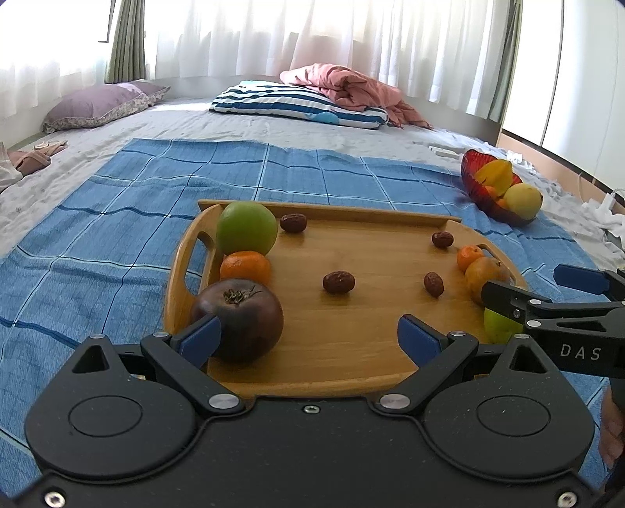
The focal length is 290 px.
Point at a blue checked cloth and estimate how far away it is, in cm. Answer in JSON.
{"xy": [92, 269], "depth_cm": 24.2}
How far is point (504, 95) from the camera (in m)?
1.41
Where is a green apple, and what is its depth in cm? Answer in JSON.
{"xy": [246, 226], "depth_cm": 25.9}
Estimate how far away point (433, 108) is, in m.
1.57
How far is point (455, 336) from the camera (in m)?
0.09
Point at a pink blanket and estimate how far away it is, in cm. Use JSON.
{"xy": [346, 87], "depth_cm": 103.4}
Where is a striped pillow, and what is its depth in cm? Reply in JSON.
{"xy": [252, 97], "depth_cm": 104.3}
